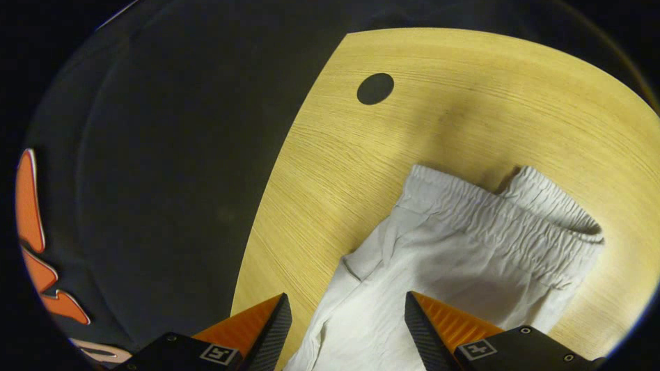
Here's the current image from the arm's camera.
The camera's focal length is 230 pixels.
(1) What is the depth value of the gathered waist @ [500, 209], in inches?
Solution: About 5.5 inches.
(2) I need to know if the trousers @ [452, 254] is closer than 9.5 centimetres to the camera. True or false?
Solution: False.
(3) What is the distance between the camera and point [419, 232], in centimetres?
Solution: About 18.6 centimetres.
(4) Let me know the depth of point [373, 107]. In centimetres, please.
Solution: About 27.2 centimetres.
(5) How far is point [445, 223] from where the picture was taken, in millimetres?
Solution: About 172 millimetres.
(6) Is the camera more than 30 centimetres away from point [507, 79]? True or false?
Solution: False.
